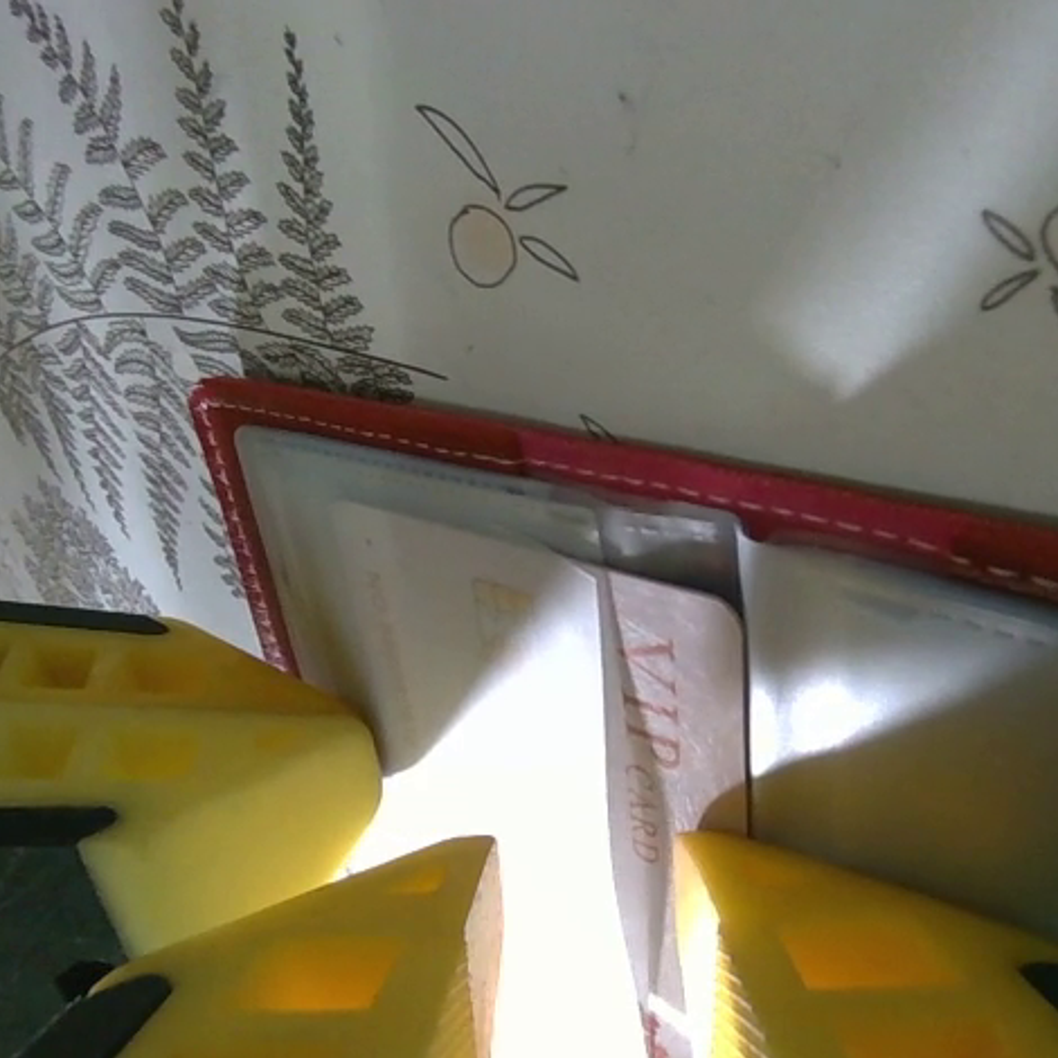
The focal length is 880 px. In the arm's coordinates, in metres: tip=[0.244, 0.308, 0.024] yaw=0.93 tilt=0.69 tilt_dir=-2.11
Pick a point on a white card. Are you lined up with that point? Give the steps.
White card: at (464, 653)
Going straight down, the gripper lands at: (630, 837)
Offset right in the picture: about -0.023 m
Offset up in the picture: about 0.015 m
Picture right, in the arm's axes = (cos(yaw), sin(yaw)) = (cos(0.93), sin(0.93)) = (0.598, 0.802)
Picture up, in the arm's axes = (-sin(yaw), cos(yaw)) = (-0.802, 0.598)
Move = offset right * picture right + offset up * picture up = -0.023 * (0.598, 0.802) + 0.015 * (-0.802, 0.598) = (-0.026, -0.009) m
Goal = tip + move = (0.244, 0.308) + (-0.026, -0.009) = (0.218, 0.299) m
Length of the move = sqrt((-0.026)^2 + (-0.009)^2) = 0.028 m
Lined up (within 0.02 m)? 0.028 >= 0.02, so no
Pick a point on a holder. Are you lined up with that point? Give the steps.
Holder: at (870, 523)
Going straight down, the gripper lands at: (630, 837)
Offset right in the picture: about 0.020 m
Offset up in the picture: about 0.044 m
Picture right, in the arm's axes = (cos(yaw), sin(yaw)) = (cos(0.93), sin(0.93)) = (0.598, 0.802)
Picture up, in the arm's axes = (-sin(yaw), cos(yaw)) = (-0.802, 0.598)
Move = offset right * picture right + offset up * picture up = 0.020 * (0.598, 0.802) + 0.044 * (-0.802, 0.598) = (-0.023, 0.042) m
Goal = tip + move = (0.244, 0.308) + (-0.023, 0.042) = (0.221, 0.350) m
Length of the move = sqrt((-0.023)^2 + 0.042^2) = 0.048 m
Lined up (within 0.02 m)? 0.048 >= 0.02, so no
